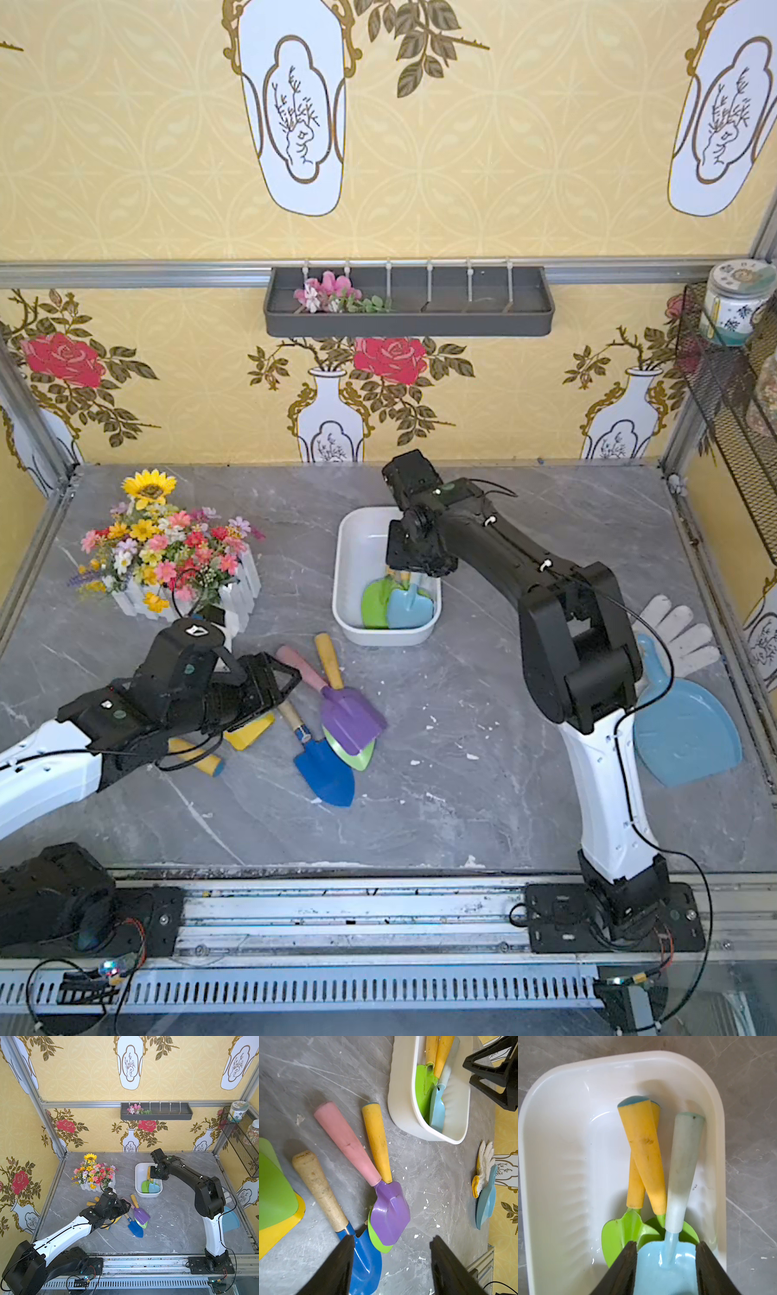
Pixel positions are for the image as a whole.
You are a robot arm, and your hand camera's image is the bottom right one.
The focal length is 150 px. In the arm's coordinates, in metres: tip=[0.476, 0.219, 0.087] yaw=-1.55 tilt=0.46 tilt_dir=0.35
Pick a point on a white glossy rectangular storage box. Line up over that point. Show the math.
White glossy rectangular storage box: at (552, 1170)
Where the gripper would land: (671, 1223)
Error right in the picture ≈ -0.117 m
Error up in the picture ≈ 0.045 m
Picture right, in the arm's axes = (cos(yaw), sin(yaw)) = (cos(-1.55), sin(-1.55)) = (0.021, -1.000)
Picture up, in the arm's axes = (-sin(yaw), cos(yaw)) = (1.000, 0.021)
Move = error right * picture right + error up * picture up = -0.117 * (0.021, -1.000) + 0.045 * (1.000, 0.021) = (0.043, 0.118) m
Goal = tip + move = (0.476, 0.219) + (0.043, 0.118) = (0.519, 0.337) m
Distance to move = sqrt(0.043^2 + 0.118^2) = 0.126 m
Lined up before moving (within 0.02 m)? 0.126 >= 0.02, so no
